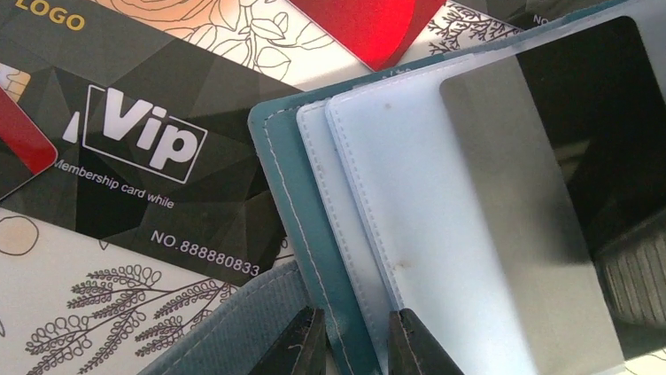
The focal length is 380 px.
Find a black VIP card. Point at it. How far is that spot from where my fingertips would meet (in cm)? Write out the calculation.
Where the fingertips would meet: pixel (358, 330), depth ≈ 9.5 cm
Black VIP card: pixel (137, 101), depth ≈ 9.5 cm
Ahead = object depth - fingertip depth = 9.5 - 9.5 = 0.0 cm
Right of the fingertips ≈ -5.5 cm
Down from the fingertips ≈ -5.7 cm
Straight-line distance = √(ahead² + right² + down²) = √(0.0² + (-5.5)² + (-5.7)²) = 7.9 cm
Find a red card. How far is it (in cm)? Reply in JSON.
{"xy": [14, 152], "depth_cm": 8.8}
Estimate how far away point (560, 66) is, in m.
0.10
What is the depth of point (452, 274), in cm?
9.5
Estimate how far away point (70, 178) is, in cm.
9.0
